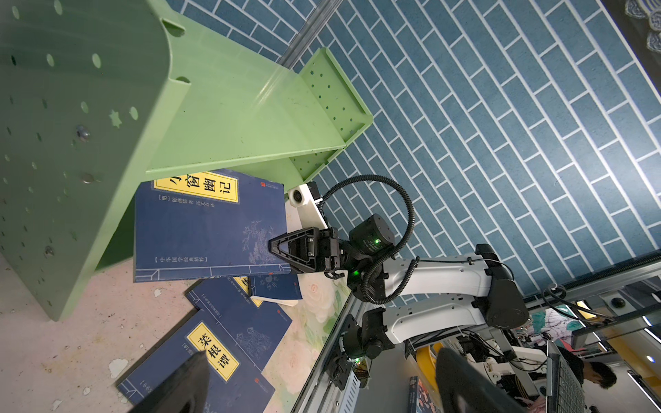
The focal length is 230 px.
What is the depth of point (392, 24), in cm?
64.4
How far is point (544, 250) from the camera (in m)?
0.652
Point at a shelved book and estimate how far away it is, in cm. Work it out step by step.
Pixel: (210, 218)
Edge pixels: (135, 228), (285, 219)
Size in pixels = sqrt((285 - 135)^2 + (228 - 219)^2) = 150 px
True size: about 17.8 cm
Distance = focal length * true size / size in pixels = 230 * 17.8 / 150 = 27.3 cm
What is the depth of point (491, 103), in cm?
60.4
